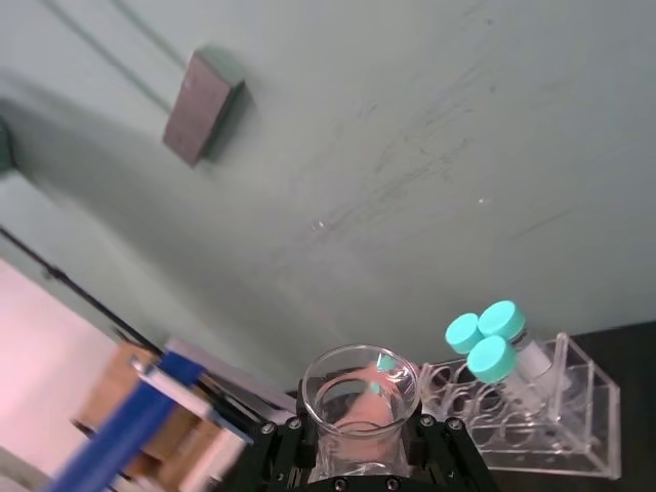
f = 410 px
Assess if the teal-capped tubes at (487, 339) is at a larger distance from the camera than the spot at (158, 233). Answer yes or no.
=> No.
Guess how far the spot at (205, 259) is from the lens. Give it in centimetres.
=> Somewhere near 126.9 cm.
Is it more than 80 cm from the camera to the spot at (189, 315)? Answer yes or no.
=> Yes.
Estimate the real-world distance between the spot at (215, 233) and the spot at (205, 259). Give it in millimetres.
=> Roughly 170 mm in a straight line.
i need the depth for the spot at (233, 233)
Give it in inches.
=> The depth is 43.1 in.
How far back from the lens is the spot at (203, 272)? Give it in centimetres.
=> The camera is 133.0 cm from the spot at (203, 272).
